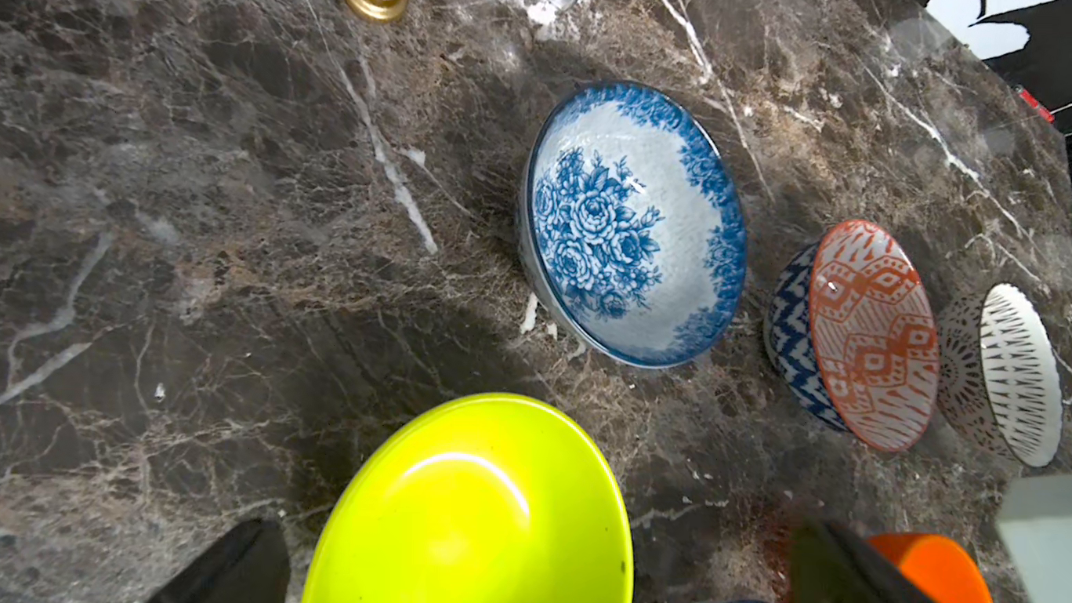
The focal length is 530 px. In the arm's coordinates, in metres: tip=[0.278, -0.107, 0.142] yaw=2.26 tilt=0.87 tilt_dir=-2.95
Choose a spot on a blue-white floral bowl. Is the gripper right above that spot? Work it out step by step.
Blue-white floral bowl: pixel (631, 220)
Going straight down, the gripper lands at: (385, 473)
Offset right in the image ≈ 0.118 m
Offset up in the image ≈ 0.106 m
Image right, in the arm's axes = (cos(yaw), sin(yaw)) = (cos(2.26), sin(2.26)) = (-0.636, 0.772)
Image up, in the arm's axes = (-sin(yaw), cos(yaw)) = (-0.772, -0.636)
Move = offset right * image right + offset up * image up = 0.118 * (-0.636, 0.772) + 0.106 * (-0.772, -0.636) = (-0.157, 0.024) m
Goal = tip + move = (0.278, -0.107) + (-0.157, 0.024) = (0.121, -0.083) m
Distance to move = sqrt((-0.157)^2 + 0.024^2) = 0.159 m
Lined up (within 0.02 m)? 0.159 >= 0.02, so no
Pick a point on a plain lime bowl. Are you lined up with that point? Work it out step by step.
Plain lime bowl: pixel (469, 579)
Going straight down, the gripper lands at: (385, 473)
Offset right in the image ≈ 0.038 m
Offset up in the image ≈ -0.040 m
Image right, in the arm's axes = (cos(yaw), sin(yaw)) = (cos(2.26), sin(2.26)) = (-0.636, 0.772)
Image up, in the arm's axes = (-sin(yaw), cos(yaw)) = (-0.772, -0.636)
Move = offset right * image right + offset up * image up = 0.038 * (-0.636, 0.772) + (-0.040) * (-0.772, -0.636) = (0.007, 0.055) m
Goal = tip + move = (0.278, -0.107) + (0.007, 0.055) = (0.285, -0.052) m
Distance to move = sqrt(0.007^2 + 0.055^2) = 0.055 m
Lined up (within 0.02 m)? 0.055 >= 0.02, so no
